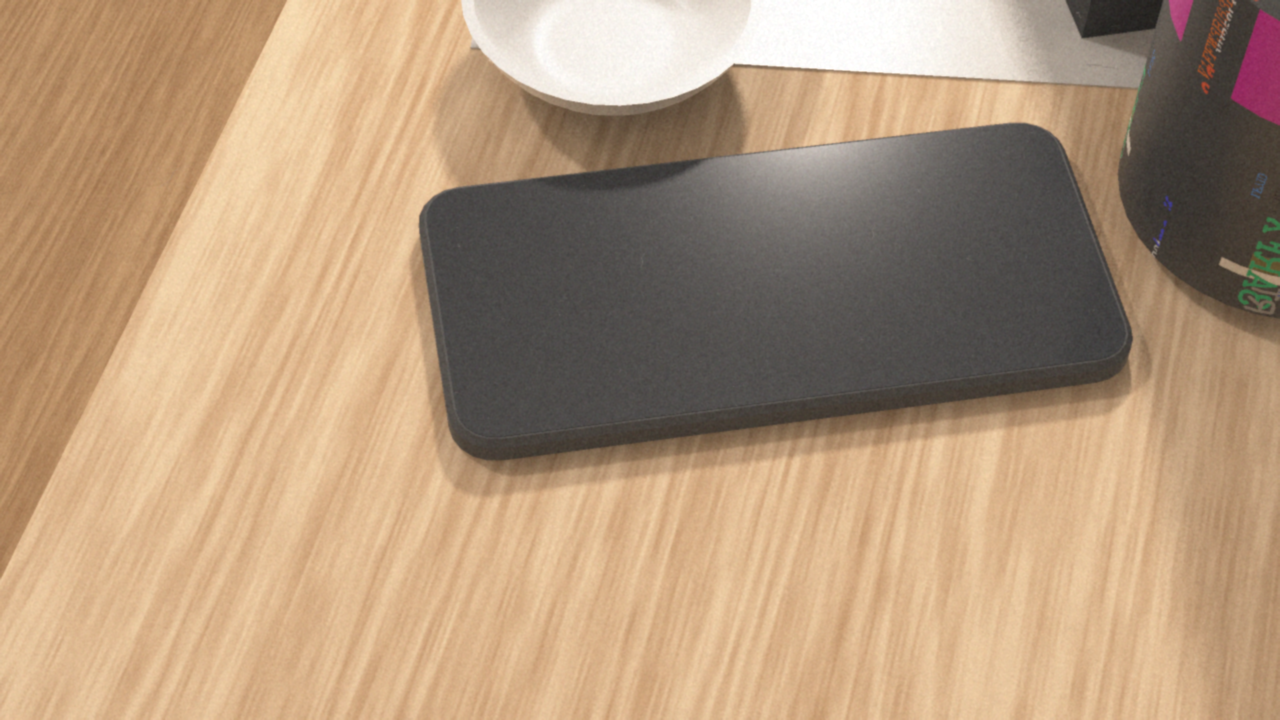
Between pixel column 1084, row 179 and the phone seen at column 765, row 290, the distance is 9.2 centimetres.
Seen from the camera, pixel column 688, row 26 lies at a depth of 60.4 centimetres.
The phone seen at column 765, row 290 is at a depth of 55.0 centimetres.
